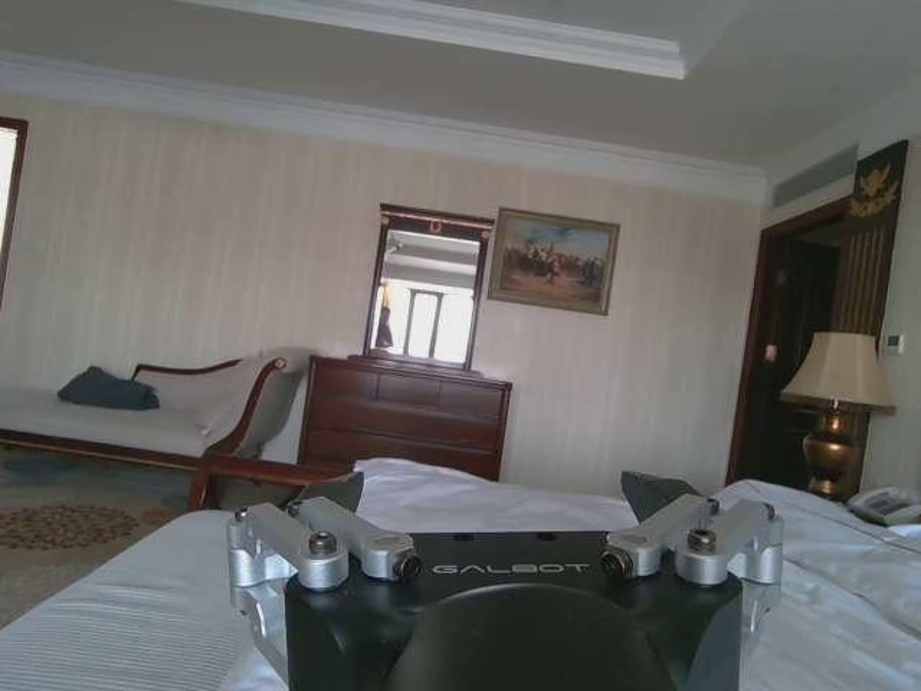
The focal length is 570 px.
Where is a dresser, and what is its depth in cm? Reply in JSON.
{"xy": [369, 409], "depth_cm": 311.5}
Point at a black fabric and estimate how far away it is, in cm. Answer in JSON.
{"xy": [94, 387], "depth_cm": 317.8}
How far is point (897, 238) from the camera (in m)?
2.47
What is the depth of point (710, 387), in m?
3.63
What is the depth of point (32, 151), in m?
3.50
